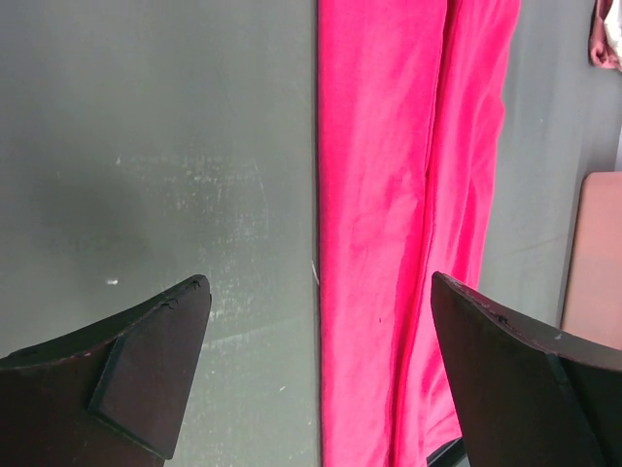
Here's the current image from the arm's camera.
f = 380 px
the surface at (567, 298) camera depth: 0.570 metres
depth to the crimson t-shirt located at (389, 195): 0.258 metres
closest between the surface at (377, 413) and the surface at (474, 329): the surface at (474, 329)
distance from camera to the surface at (456, 284): 0.127 metres
range to the surface at (355, 432): 0.273 metres
the surface at (204, 314) distance to camera: 0.143 metres
